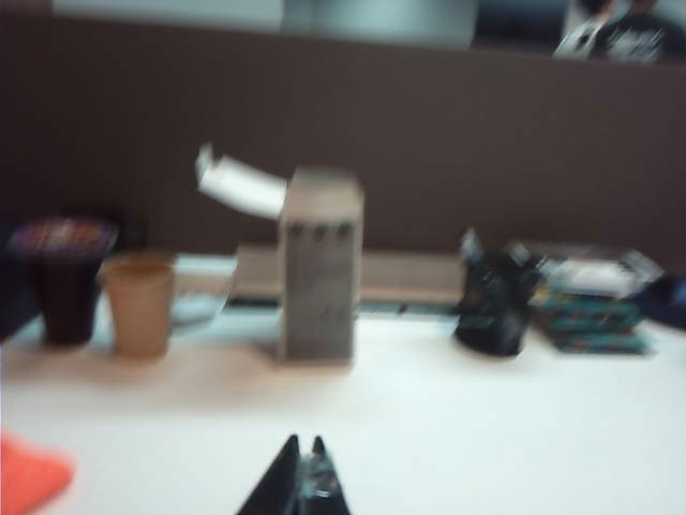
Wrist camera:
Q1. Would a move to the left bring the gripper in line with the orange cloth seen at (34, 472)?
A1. Yep

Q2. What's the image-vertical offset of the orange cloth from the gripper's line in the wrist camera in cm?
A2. Should be 22.0cm down.

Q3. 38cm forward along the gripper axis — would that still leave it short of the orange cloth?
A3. Nope

